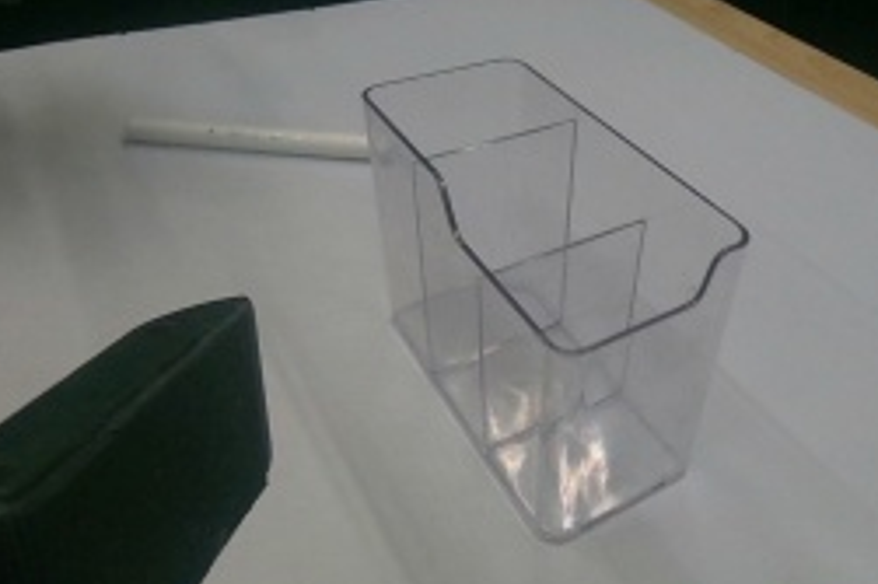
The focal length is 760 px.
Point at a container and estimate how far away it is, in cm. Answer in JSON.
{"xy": [561, 253], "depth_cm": 23.1}
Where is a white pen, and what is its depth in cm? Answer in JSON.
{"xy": [159, 131], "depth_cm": 40.7}
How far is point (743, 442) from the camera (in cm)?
27.8
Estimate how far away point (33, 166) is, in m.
0.387
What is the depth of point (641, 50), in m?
0.552
